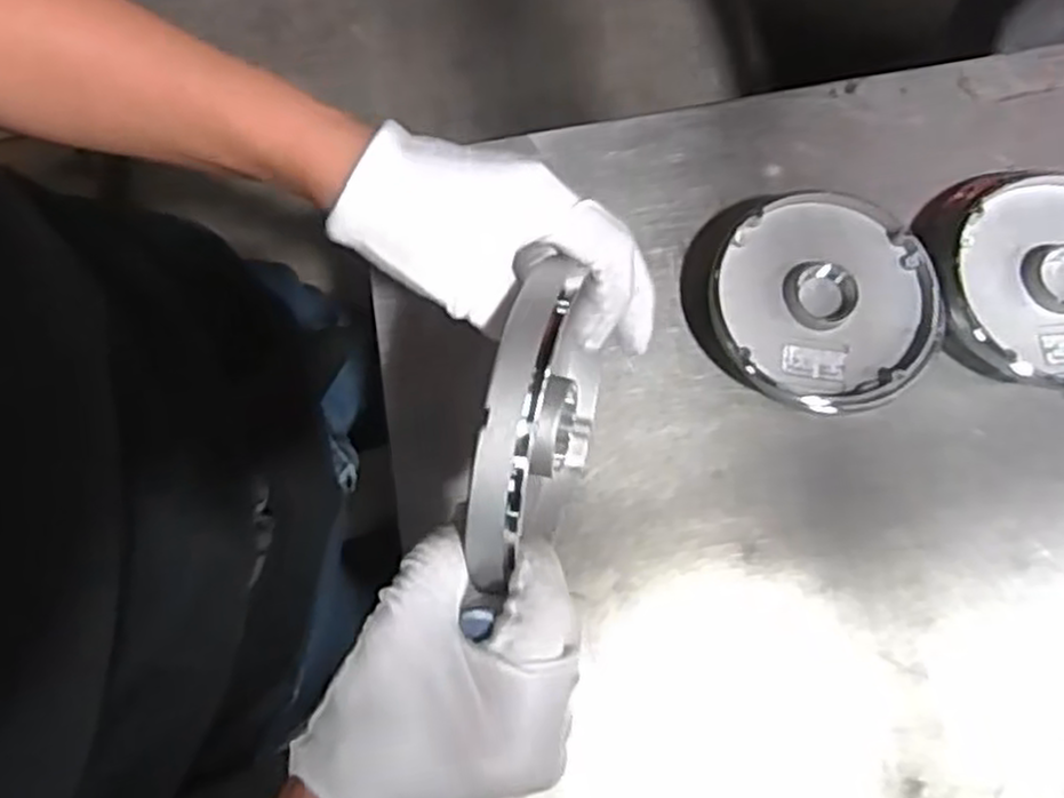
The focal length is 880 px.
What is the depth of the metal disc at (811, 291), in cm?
59.5
